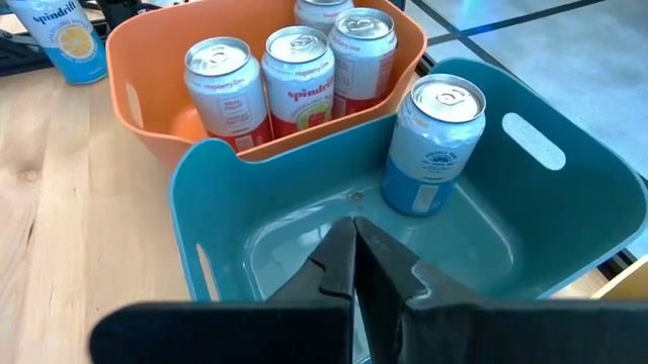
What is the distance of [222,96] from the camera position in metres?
0.29

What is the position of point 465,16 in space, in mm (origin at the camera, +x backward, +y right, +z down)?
(-2196, 954, -1118)

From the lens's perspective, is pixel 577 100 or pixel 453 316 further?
pixel 577 100

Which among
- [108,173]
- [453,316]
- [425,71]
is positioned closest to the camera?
[453,316]

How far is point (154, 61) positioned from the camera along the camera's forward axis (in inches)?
13.93

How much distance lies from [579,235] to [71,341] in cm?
41.4

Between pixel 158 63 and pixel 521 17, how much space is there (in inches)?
101.89

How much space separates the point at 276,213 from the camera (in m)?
0.32

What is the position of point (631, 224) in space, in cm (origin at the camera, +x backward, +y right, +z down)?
(-20.3, 19.2, 2.7)

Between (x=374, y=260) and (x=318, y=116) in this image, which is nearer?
(x=374, y=260)

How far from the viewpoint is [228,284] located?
25.7cm

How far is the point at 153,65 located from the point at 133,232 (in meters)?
0.18

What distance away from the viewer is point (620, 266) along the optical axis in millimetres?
279

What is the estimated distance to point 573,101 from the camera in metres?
1.71

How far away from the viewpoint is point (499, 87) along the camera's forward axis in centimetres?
28.2

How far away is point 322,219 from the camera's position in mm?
323

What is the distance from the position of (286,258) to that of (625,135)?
197.7 cm

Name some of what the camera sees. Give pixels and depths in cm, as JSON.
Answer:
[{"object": "teal bin", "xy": [567, 182], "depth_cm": 25.4}]
